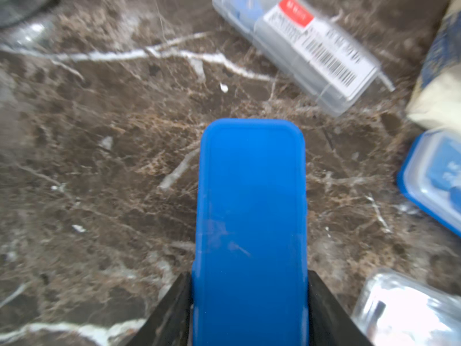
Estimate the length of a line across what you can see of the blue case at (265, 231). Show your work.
Real span ≈ 4.6 cm
Edges: (196, 233), (306, 231)
Apparent span = √((306 − 196)² + (233 − 231)²) = 110 px
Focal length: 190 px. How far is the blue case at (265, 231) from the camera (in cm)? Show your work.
Distance from the camera = focal length × real span ÷ apparent span = 190 × 4.6 ÷ 110 = 7.9 cm
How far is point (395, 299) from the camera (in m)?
0.10
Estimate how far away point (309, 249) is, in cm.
11.9
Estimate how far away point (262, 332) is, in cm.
7.5
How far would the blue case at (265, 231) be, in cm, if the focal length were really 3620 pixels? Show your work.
Distance from the camera = focal length × real span ÷ apparent span = 3620 × 4.6 ÷ 110 = 151.4 cm
